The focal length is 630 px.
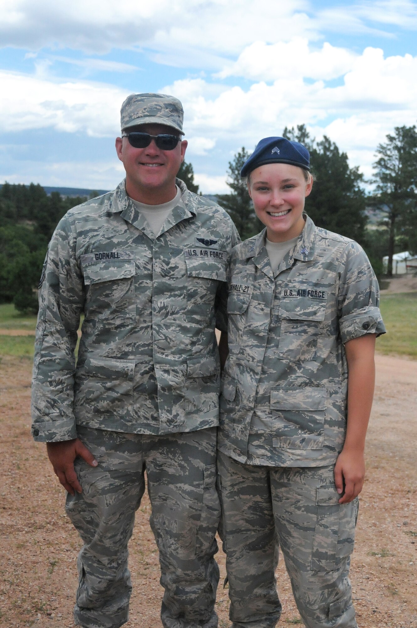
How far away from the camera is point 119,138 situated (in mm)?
2936

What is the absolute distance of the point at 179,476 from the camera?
2.80 metres

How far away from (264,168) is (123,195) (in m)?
0.69

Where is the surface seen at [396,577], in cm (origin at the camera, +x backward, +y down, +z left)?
(-394, 166, -118)

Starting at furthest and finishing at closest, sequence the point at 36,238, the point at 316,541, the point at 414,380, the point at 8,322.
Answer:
the point at 36,238 → the point at 8,322 → the point at 414,380 → the point at 316,541

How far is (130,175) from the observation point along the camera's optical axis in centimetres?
282

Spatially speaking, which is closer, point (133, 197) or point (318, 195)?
point (133, 197)

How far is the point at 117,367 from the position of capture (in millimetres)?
2781

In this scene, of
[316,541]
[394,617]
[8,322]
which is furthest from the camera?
[8,322]

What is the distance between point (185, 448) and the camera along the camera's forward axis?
2.81 m

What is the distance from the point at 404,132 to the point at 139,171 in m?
38.5

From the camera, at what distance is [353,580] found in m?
3.91

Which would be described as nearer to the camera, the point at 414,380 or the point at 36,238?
the point at 414,380

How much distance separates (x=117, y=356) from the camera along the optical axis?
281 centimetres

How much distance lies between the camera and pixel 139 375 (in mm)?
2799

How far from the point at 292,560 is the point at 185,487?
1.79ft

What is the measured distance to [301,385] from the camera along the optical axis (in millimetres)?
2570

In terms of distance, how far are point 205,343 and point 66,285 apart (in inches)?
26.8

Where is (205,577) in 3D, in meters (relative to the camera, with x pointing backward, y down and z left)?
(-2.91, 1.22, 0.01)

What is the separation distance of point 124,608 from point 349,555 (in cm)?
120

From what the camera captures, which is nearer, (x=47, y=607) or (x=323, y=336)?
(x=323, y=336)

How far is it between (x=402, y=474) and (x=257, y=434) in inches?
148

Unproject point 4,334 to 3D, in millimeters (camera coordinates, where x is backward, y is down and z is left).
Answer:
(-18391, 613, 5980)
